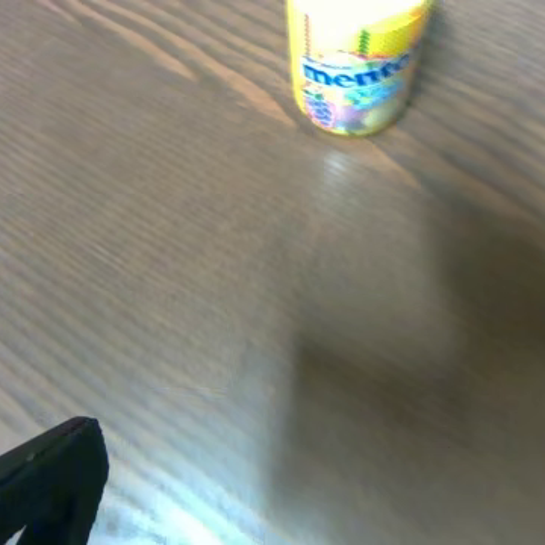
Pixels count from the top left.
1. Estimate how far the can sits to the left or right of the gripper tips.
It's 11 millimetres to the right.
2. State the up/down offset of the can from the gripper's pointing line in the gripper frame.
71 millimetres up in the tool frame.
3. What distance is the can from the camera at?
Depth: 183 millimetres.
